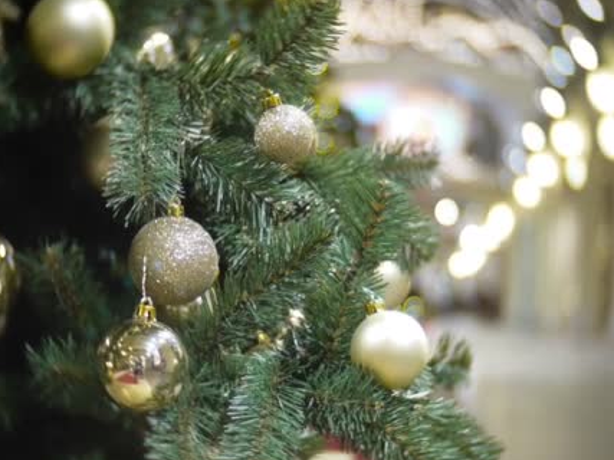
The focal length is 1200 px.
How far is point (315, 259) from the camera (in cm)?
85.0
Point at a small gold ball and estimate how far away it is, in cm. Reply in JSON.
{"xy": [174, 259], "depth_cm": 81.9}
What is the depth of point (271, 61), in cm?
92.6
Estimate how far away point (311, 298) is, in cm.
89.1
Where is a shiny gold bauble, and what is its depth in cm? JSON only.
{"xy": [143, 362], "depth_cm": 79.9}
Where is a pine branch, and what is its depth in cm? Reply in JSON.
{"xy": [145, 144], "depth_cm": 85.3}
